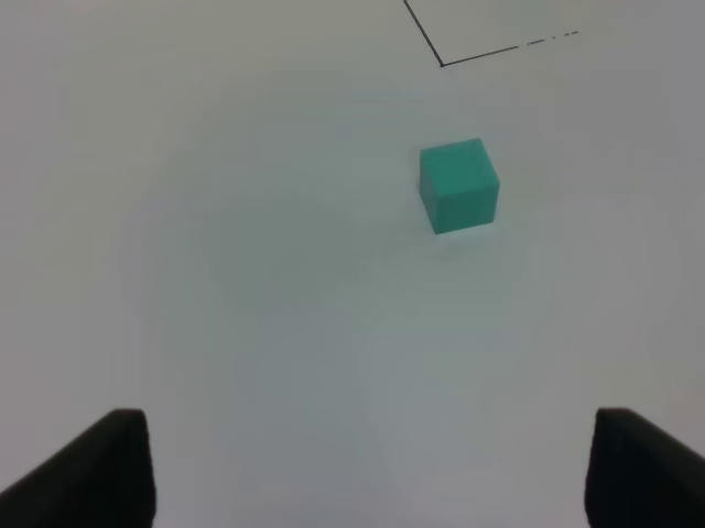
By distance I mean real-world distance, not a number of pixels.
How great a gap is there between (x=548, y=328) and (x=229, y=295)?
190mm

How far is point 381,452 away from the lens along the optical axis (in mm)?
342

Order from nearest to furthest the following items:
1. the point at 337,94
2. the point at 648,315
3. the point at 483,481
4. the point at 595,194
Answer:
the point at 483,481, the point at 648,315, the point at 595,194, the point at 337,94

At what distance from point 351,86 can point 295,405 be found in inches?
10.58

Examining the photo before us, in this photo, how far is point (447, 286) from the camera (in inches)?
15.95

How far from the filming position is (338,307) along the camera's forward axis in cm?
39.9

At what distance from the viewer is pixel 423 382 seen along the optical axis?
365 mm

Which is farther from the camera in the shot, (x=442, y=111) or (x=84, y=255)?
(x=442, y=111)

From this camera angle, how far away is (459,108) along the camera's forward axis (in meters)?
0.502

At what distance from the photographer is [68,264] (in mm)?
429

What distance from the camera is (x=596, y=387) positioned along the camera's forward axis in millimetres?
361

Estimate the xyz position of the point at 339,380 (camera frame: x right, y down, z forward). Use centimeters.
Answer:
(-1.0, 6.2, 36.9)

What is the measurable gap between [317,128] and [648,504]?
42.4 centimetres

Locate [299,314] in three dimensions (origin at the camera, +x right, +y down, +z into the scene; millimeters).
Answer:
(-36, 27, 398)

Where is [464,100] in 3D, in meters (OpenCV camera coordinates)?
(0.080, -0.127, 0.507)

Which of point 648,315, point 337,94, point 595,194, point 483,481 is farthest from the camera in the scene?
point 337,94

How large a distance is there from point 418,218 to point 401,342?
0.311 feet

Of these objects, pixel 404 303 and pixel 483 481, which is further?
pixel 404 303

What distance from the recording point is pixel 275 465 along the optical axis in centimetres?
34.2

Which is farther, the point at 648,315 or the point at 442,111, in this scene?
the point at 442,111

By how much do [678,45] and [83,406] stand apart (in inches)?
19.68

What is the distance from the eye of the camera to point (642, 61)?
20.57 inches

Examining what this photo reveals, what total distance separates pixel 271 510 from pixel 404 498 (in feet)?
0.214
